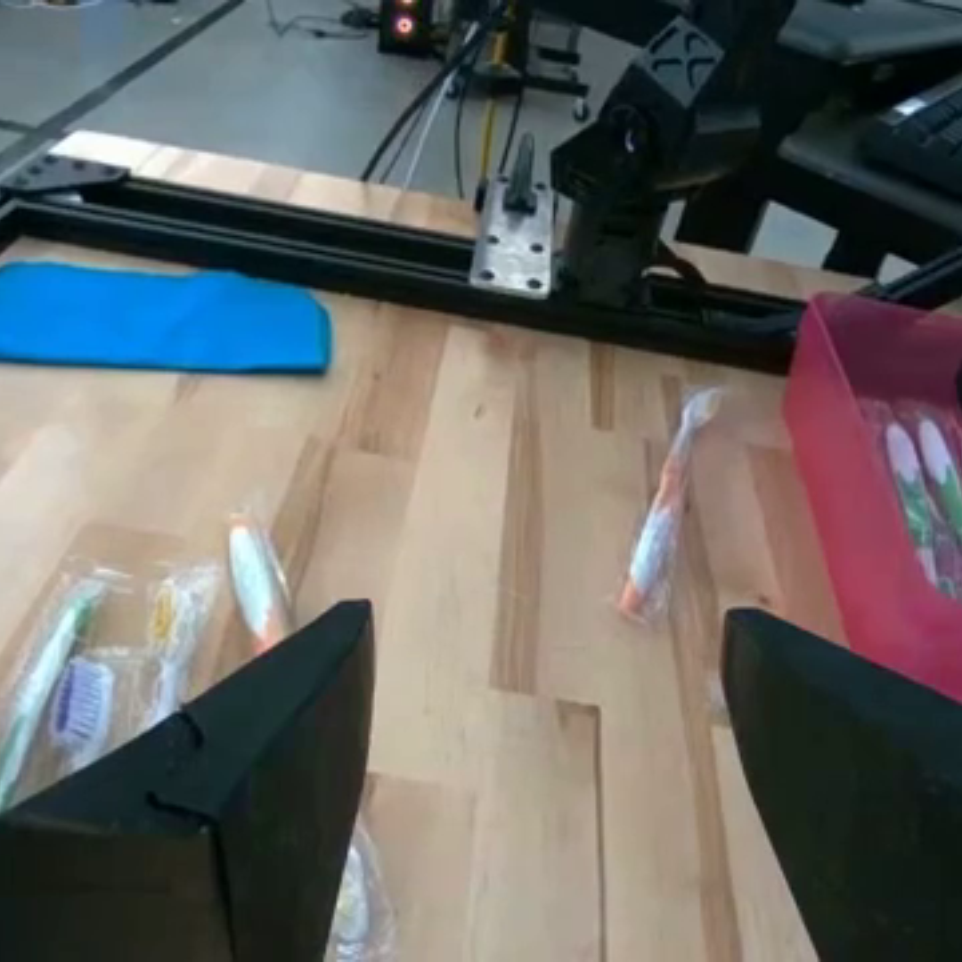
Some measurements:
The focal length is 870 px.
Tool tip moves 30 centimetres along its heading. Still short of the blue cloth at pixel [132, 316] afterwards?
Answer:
Yes.
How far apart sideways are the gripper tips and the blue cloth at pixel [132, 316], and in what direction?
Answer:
19.9 centimetres to the left.
